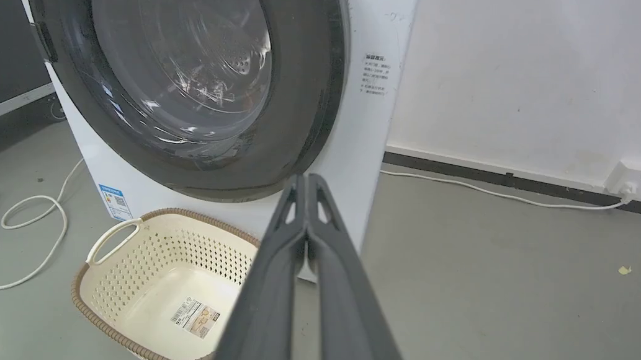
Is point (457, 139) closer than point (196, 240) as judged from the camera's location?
No

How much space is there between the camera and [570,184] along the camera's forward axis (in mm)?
916

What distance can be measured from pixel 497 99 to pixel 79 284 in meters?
1.036

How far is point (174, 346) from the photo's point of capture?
1.769 feet

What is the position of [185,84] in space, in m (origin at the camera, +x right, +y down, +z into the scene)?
(-0.228, -0.162, 0.492)

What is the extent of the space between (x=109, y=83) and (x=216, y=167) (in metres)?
0.231

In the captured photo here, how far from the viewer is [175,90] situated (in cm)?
50.7

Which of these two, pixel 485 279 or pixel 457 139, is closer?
pixel 485 279

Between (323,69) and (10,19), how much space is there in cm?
124.6

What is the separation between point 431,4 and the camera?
0.769 metres

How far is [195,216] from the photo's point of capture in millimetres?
593

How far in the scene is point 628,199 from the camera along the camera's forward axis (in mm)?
874

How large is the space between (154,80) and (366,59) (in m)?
0.377

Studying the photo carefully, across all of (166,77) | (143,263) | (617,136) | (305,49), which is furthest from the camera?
(617,136)

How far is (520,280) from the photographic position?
0.724 m

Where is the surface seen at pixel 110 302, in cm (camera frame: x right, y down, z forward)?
(-38.7, 22.7, 53.4)

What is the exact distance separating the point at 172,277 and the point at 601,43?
44.93 inches

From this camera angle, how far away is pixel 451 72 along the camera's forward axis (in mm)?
842

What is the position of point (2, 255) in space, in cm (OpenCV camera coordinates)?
(-76.5, 18.5, 65.3)

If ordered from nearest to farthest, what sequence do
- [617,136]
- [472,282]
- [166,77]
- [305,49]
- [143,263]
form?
[305,49]
[166,77]
[143,263]
[472,282]
[617,136]

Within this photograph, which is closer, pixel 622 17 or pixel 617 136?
pixel 622 17

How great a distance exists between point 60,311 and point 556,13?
1279 mm

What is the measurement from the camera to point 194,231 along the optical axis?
616 millimetres
